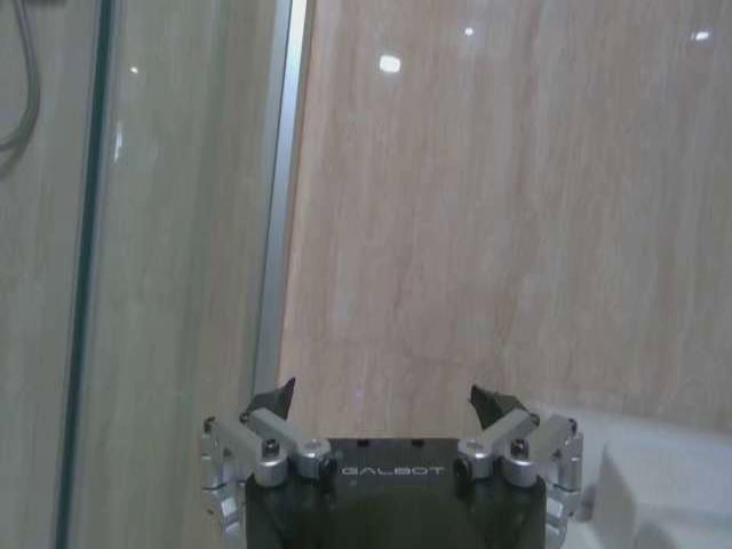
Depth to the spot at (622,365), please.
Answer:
Close to 54.4 centimetres.
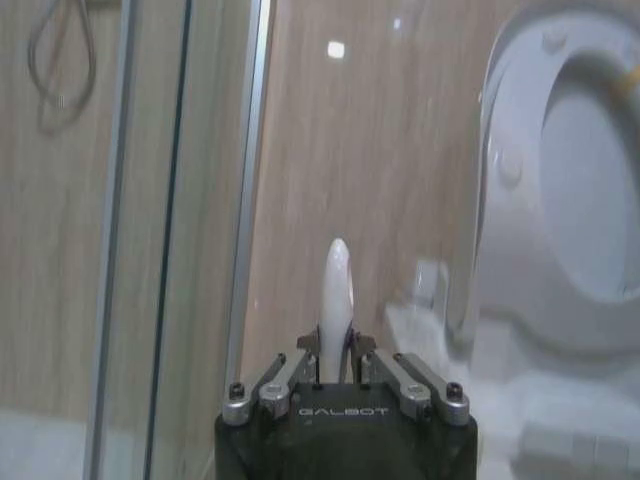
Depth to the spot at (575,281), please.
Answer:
Close to 46.1 centimetres.
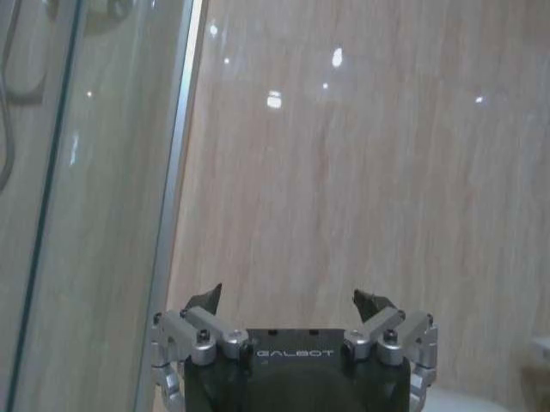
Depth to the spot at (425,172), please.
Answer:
Close to 74.0 centimetres.
